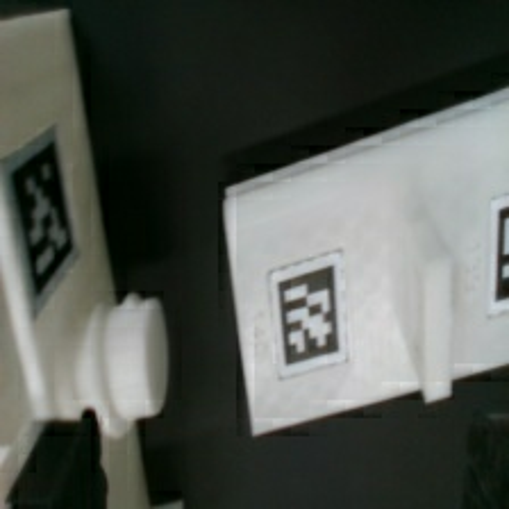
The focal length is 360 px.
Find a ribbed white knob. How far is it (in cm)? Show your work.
Position in the image: (135, 330)
Edges: (105, 357), (167, 357)
Apparent span = 167 - 105 = 62 px
Actual span ≈ 1.9 cm
Depth = focal length · actual span / apparent span = 360 · 1.9 / 62 = 11.0 cm
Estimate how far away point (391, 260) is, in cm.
12.6
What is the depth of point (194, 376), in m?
0.151
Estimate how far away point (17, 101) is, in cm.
9.4
